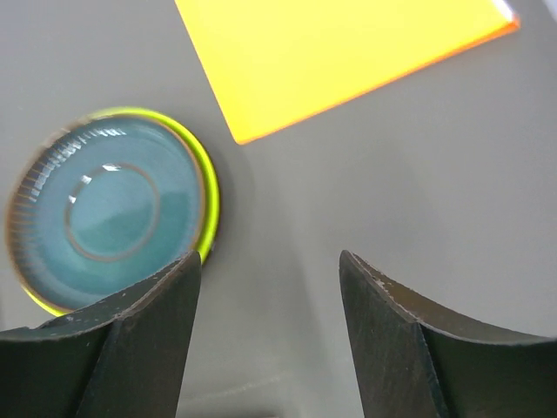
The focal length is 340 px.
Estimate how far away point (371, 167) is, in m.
0.26
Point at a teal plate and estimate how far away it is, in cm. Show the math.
Position in the image: (107, 208)
Edges: (11, 250), (195, 158)
Apparent span = √((195 - 11)² + (250 - 158)²) = 206 px
True span ≈ 14.8 cm
Depth = focal length × true span / apparent span = 340 × 14.8 / 206 = 24.4 cm
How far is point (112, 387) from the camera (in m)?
0.07
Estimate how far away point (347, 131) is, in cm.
26.4
